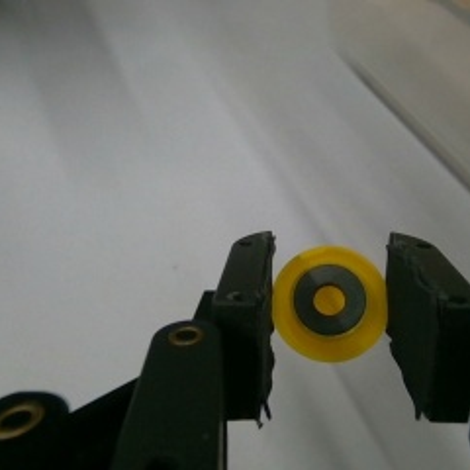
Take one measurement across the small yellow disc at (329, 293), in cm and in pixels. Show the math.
Real span ≈ 2.3 cm
Opposite edges: (329, 247), (329, 361)
Apparent span = 361 - 247 = 114 px
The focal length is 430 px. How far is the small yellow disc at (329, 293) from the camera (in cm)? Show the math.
Distance = focal length * real span / apparent span = 430 * 2.3 / 114 = 8.7 cm
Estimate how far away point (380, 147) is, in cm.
18.4
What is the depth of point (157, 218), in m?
0.18
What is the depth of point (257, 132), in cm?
19.4
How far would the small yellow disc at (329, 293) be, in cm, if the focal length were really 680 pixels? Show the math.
Distance = focal length * real span / apparent span = 680 * 2.3 / 114 = 13.7 cm
